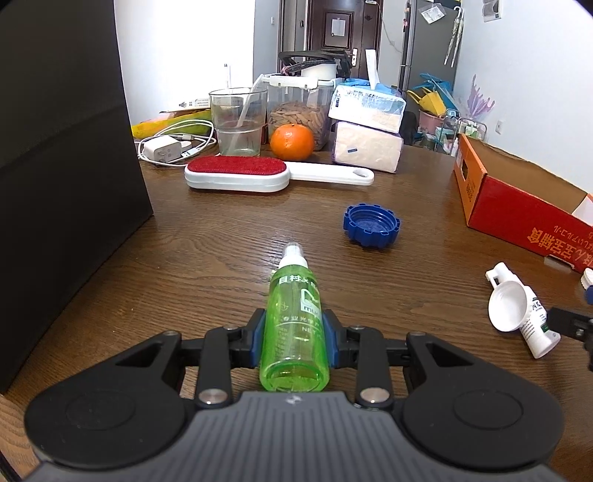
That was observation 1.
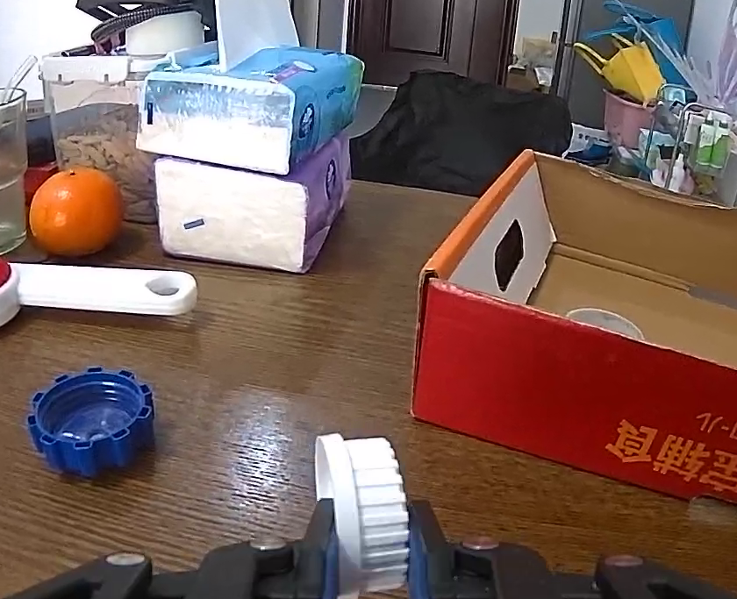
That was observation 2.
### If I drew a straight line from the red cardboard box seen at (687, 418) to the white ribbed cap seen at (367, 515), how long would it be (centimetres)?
around 16.3 centimeters

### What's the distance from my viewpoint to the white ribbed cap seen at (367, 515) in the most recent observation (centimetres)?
around 12.7 centimeters

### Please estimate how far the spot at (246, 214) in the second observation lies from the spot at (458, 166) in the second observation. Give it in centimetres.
around 136.0 centimeters

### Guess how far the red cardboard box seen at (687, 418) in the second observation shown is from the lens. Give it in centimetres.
around 23.2 centimeters

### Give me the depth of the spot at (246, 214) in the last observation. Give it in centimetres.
around 39.2 centimeters

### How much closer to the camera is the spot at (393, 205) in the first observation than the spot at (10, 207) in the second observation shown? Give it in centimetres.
9.0 centimeters

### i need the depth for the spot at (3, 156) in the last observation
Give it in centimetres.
around 39.0 centimeters

